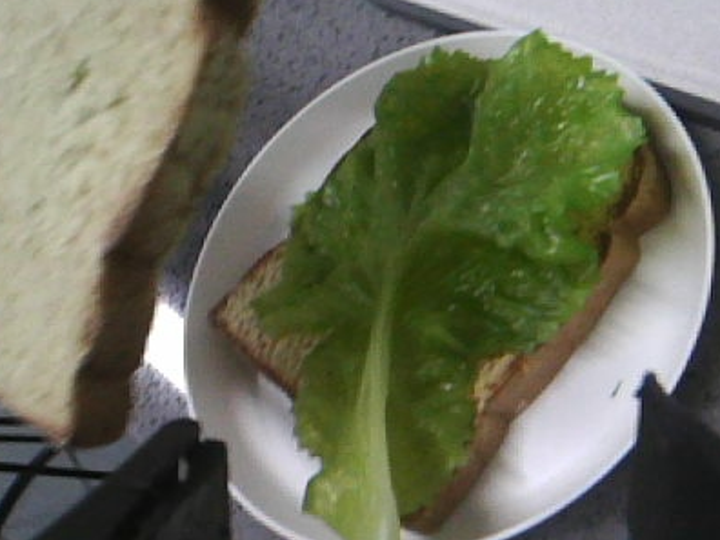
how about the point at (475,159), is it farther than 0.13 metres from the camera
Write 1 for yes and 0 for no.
1
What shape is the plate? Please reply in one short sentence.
The plate is round.
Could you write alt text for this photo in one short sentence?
A leaf of green lettuce lies on sliced bread on a white plate, with another slice of bread held up at the left.
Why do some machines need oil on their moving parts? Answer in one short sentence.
Oil reduces friction, so the parts move smoothly and wear out more slowly.
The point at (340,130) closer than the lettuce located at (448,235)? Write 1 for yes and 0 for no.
0
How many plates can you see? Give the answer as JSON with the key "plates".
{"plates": 1}
